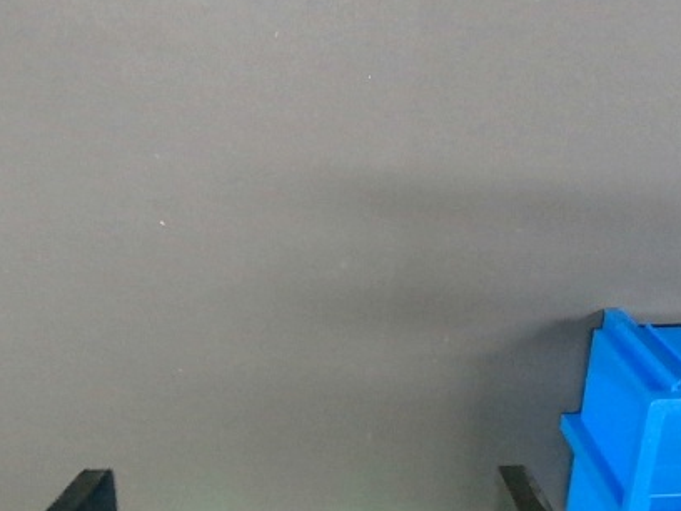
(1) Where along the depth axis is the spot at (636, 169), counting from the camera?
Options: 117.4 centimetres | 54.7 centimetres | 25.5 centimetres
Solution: 54.7 centimetres
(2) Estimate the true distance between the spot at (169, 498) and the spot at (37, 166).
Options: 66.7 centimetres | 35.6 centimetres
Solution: 35.6 centimetres
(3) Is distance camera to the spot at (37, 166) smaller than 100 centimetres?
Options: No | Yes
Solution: Yes
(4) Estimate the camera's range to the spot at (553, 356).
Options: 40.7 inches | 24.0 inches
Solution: 24.0 inches
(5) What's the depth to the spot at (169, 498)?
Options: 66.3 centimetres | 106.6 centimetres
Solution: 66.3 centimetres
